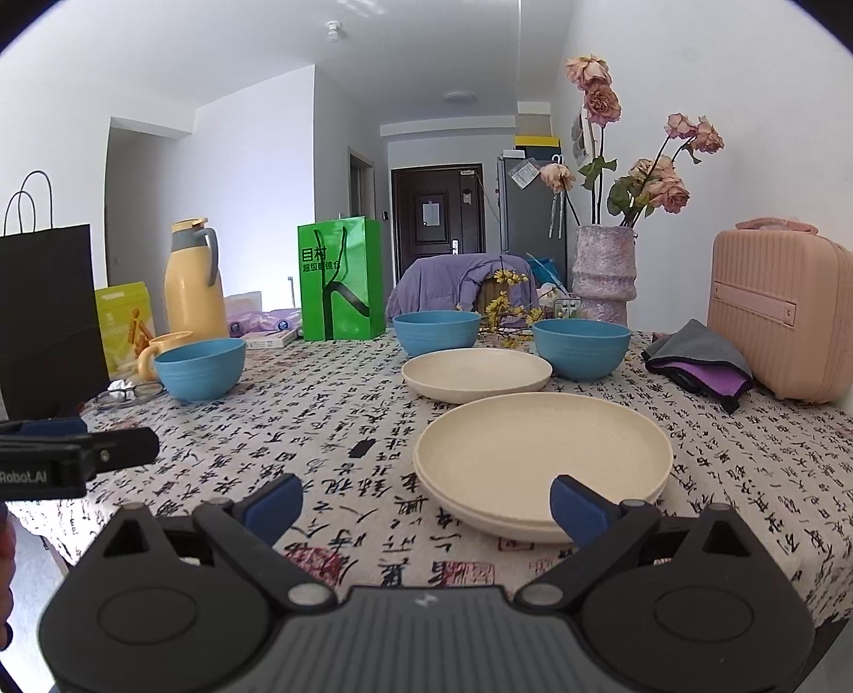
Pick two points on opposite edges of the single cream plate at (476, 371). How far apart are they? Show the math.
True span ≈ 19.0 cm
Edge pixels: (405, 381), (552, 368)
Span in pixels = √((552 - 405)² + (381 - 368)²) = 148 px
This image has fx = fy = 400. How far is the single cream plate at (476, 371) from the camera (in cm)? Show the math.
Depth = focal length × true span / span in pixels = 400 × 19.0 / 148 = 51.4 cm
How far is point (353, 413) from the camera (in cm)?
45.0
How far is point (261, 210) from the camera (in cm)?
285.8
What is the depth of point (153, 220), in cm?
304.3
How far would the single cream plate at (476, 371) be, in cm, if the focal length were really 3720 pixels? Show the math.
Depth = focal length × true span / span in pixels = 3720 × 19.0 / 148 = 477.6 cm
